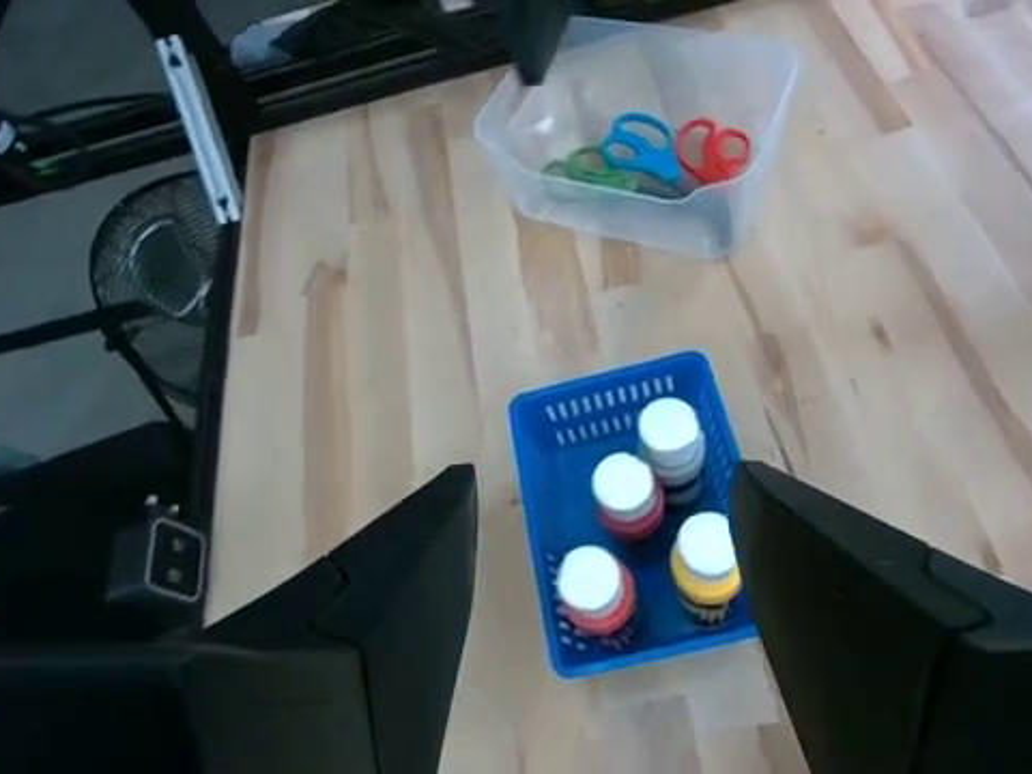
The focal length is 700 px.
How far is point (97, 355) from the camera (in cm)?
174.2
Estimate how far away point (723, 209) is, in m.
0.45
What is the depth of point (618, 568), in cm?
29.4
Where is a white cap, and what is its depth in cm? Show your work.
Location: (701, 536)
Edges: (705, 512), (705, 577)
Size in the image = 577 − 512 = 65 px
Real size ≈ 2.7 cm
Distance = focal length × real size ÷ size in the image = 700 × 2.7 ÷ 65 = 29.1 cm
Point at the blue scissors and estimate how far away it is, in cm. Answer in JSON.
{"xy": [631, 151], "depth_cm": 54.5}
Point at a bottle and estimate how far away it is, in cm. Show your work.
Location: (669, 426)
Edges: (641, 452), (704, 452)
Size in the image = 704 − 641 = 63 px
Real size ≈ 3.0 cm
Distance = focal length × real size ÷ size in the image = 700 × 3.0 ÷ 63 = 33.3 cm
